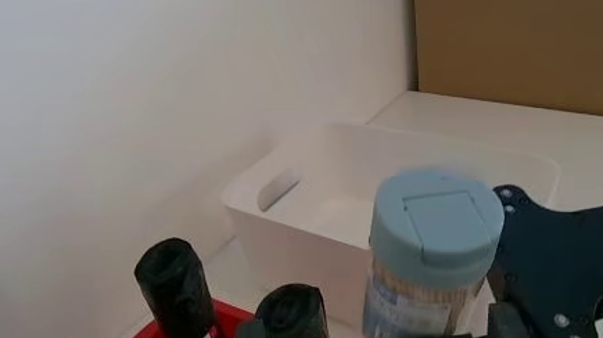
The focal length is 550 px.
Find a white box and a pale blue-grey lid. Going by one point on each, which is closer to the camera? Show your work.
White box: pixel (301, 207), depth ~ 65.2 cm
Pale blue-grey lid: pixel (437, 226), depth ~ 19.5 cm
Comparison: 19.5 < 65.2
Answer: pale blue-grey lid
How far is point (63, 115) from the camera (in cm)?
46.0
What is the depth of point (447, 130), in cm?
86.0
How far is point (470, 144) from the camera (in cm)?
58.0
